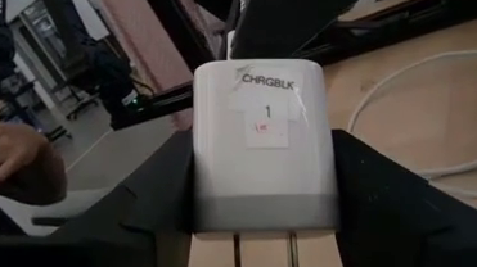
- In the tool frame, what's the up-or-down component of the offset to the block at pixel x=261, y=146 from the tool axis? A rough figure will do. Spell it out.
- up one centimetre
